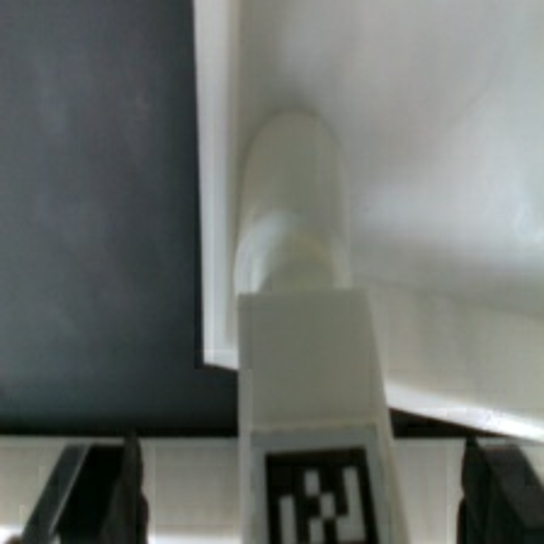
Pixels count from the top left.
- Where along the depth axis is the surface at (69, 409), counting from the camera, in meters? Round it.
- 0.20 m
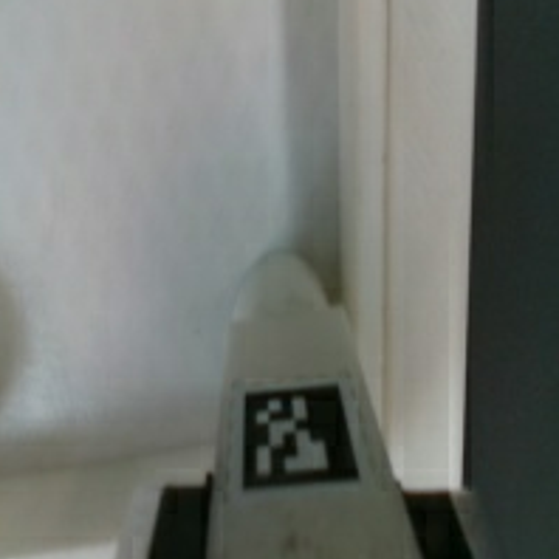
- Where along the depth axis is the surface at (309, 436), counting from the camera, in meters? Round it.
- 0.08 m
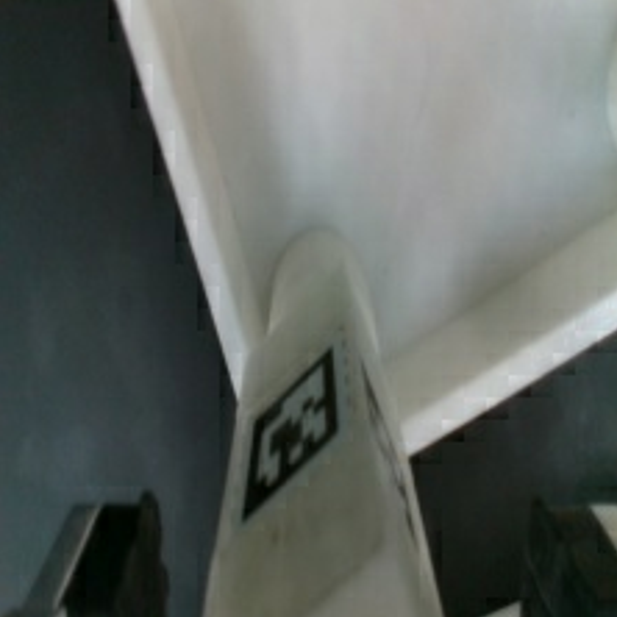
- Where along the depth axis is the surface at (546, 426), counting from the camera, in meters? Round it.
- 0.16 m
